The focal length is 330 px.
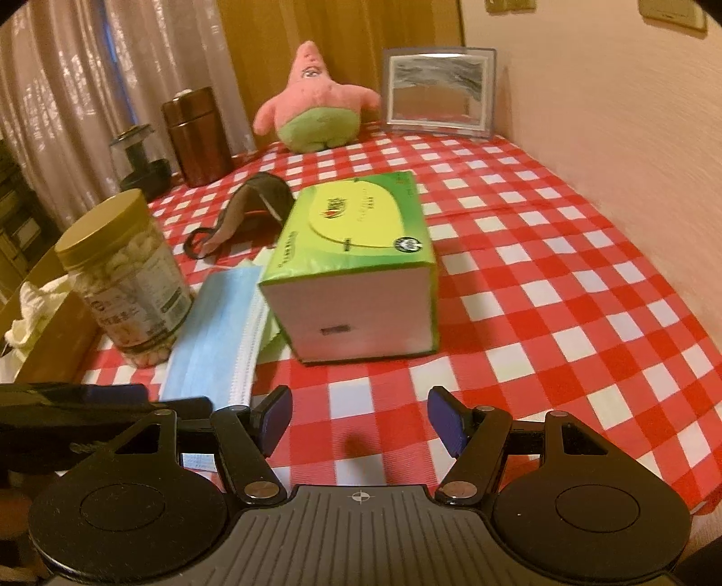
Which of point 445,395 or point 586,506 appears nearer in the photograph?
point 586,506

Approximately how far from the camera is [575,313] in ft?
0.745

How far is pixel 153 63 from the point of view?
1.046m

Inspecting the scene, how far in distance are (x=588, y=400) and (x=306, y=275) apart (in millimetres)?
190

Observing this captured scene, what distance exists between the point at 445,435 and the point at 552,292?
198 millimetres

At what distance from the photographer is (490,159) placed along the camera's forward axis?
448mm

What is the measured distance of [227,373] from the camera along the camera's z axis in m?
0.225

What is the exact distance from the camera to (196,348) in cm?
24.7

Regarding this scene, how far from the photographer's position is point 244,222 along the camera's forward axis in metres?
0.418

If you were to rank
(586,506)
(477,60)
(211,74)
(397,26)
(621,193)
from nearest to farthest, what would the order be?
(586,506) < (621,193) < (477,60) < (397,26) < (211,74)

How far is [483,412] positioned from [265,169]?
59.6 centimetres

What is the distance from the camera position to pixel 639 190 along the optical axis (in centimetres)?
24.5

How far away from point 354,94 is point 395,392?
0.557 meters

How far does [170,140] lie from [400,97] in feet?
1.503

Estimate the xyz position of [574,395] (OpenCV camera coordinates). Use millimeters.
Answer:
(137, 54, 181)

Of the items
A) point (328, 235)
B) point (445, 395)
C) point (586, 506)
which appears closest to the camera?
point (586, 506)

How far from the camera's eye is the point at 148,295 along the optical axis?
235 mm

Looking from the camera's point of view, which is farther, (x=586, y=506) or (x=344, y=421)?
(x=344, y=421)

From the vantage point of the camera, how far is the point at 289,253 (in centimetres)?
18.9

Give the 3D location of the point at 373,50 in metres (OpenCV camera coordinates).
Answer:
(0.027, -0.552, 0.556)

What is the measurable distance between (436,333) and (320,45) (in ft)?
2.201

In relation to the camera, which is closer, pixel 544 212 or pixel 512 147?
pixel 544 212

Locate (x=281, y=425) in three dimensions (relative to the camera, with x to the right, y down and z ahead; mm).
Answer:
(-28, 40, 111)
